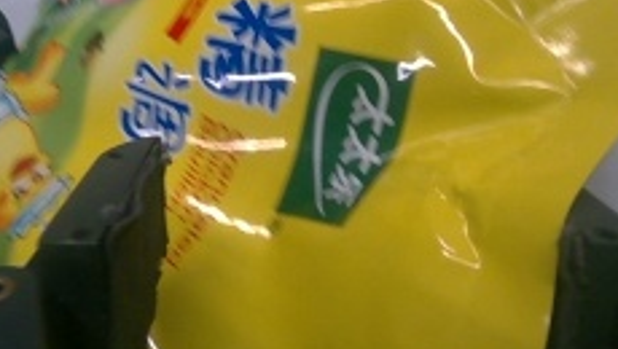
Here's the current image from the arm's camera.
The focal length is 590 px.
<question>i need the depth for the point at x=310, y=237
Give it in m.</question>
<answer>0.107 m</answer>
<question>Depth reading at the point at x=304, y=122? Give it in m.</question>
<answer>0.112 m</answer>
<question>What depth would a depth sensor at the camera report for the point at x=356, y=320? Give it in m.</question>
<answer>0.085 m</answer>
<question>The point at x=595, y=140 is how far from the camera? Give it in m.</question>
<answer>0.081 m</answer>
<question>closer one? the point at x=6, y=33 / the point at x=342, y=210</question>
<answer>the point at x=342, y=210</answer>
<question>Guess how far the point at x=315, y=197 is from the lens. Give it in m.</question>
<answer>0.109 m</answer>
<question>Between the point at x=342, y=210 and the point at x=595, y=140, how far is it? Give it in m.</question>
<answer>0.042 m</answer>
